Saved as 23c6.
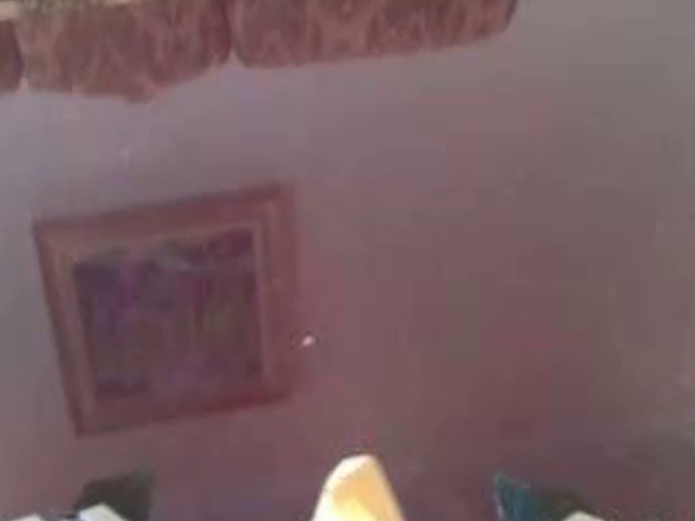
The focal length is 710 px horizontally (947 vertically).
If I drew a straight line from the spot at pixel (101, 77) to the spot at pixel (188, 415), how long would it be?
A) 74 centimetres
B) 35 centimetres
B
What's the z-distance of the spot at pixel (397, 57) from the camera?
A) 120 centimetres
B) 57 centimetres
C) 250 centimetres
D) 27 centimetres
B
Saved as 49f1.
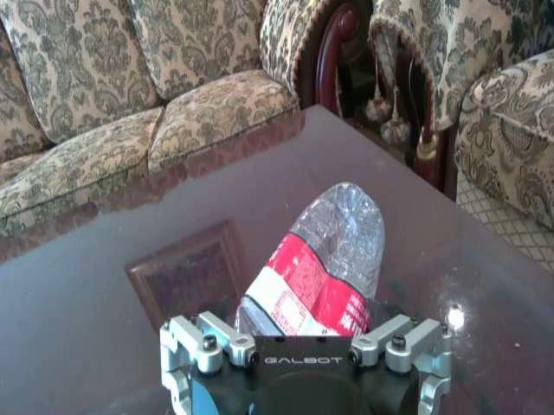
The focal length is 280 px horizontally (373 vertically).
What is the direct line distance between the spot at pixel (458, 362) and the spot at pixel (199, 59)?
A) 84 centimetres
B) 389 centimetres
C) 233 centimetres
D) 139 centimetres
D
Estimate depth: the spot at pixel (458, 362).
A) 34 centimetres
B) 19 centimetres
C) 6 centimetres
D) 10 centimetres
B
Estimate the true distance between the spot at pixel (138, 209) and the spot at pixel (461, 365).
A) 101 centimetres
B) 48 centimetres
B
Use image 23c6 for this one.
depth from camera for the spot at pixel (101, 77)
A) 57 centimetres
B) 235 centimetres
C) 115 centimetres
A
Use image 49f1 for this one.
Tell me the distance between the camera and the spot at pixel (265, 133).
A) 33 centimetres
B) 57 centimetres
B
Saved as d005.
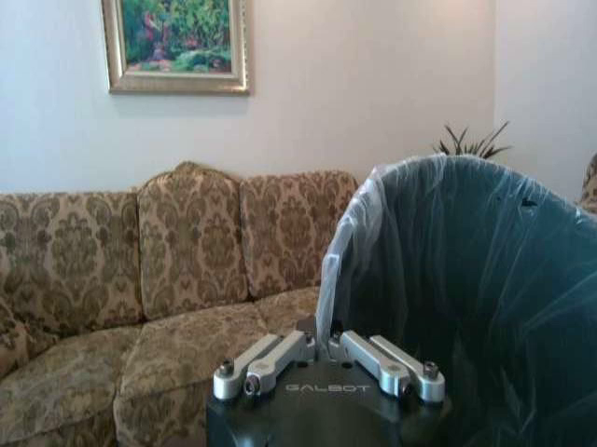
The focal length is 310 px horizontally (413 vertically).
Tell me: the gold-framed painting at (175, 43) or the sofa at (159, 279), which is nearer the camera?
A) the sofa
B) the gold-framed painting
A
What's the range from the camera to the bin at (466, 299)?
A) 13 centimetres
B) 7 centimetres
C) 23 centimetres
C
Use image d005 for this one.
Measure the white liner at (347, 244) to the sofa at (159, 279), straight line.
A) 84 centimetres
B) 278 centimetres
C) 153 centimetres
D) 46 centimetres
C
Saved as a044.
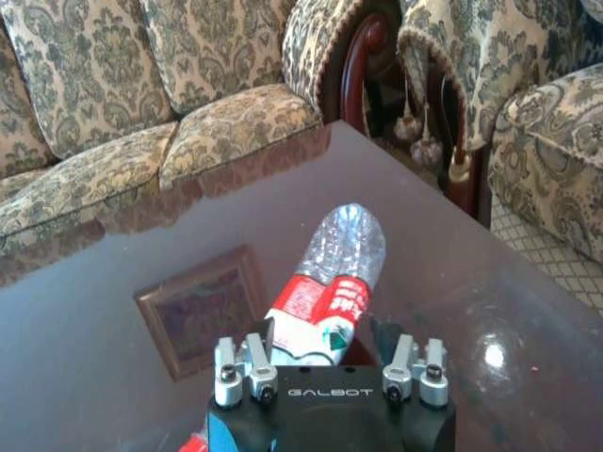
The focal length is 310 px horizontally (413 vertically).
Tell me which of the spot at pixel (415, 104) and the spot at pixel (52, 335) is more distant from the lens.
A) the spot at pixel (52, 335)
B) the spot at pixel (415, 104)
B
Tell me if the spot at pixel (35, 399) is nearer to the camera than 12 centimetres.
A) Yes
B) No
B
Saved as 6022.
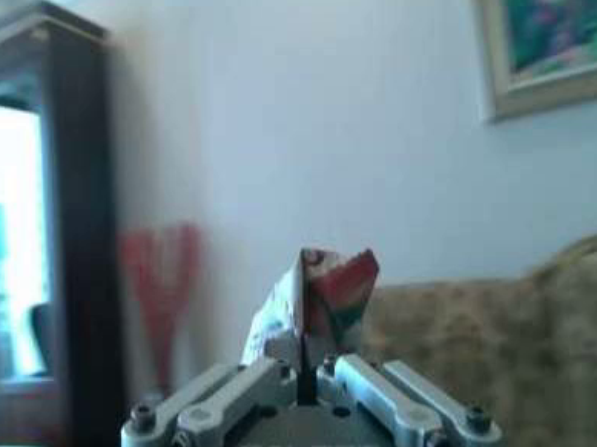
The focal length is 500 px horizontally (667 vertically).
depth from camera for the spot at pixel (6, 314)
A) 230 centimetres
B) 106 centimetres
A
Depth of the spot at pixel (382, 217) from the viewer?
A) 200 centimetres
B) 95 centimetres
A
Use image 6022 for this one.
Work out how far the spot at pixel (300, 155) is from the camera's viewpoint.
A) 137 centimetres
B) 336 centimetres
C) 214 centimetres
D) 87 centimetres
C
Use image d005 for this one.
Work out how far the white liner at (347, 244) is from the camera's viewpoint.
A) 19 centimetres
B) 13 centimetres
A
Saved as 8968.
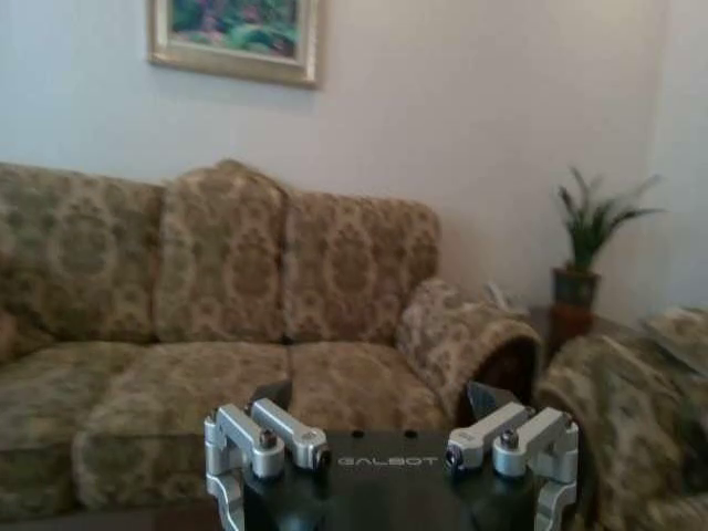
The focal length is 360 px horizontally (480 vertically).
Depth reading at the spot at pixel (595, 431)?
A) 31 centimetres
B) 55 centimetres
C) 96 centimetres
C
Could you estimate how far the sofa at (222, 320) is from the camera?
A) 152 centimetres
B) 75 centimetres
A
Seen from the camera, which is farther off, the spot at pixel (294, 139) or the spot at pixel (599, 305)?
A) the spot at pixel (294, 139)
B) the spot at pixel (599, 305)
B
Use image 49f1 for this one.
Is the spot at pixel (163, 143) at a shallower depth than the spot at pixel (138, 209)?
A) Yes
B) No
B
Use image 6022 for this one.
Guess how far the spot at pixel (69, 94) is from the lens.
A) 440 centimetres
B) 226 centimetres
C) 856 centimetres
B
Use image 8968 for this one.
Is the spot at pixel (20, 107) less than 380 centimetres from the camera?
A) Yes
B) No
A
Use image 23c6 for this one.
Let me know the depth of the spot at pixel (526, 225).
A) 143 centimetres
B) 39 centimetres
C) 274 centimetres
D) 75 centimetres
B
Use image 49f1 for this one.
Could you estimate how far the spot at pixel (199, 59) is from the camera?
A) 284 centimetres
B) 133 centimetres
B
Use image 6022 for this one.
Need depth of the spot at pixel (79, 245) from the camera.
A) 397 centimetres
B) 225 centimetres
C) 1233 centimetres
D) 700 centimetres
B
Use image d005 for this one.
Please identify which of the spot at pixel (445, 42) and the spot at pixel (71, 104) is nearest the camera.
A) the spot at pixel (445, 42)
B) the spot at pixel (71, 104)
B
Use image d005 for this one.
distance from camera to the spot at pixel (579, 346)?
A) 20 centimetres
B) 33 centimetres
A
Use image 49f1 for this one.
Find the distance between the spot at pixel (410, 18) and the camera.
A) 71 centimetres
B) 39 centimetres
A
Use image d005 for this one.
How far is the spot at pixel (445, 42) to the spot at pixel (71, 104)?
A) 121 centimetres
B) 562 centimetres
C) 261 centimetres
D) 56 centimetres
C
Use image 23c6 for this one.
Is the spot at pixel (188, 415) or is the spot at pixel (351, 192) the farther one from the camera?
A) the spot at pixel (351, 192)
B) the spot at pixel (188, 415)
A
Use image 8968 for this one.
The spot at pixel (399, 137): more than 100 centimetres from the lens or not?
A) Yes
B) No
A
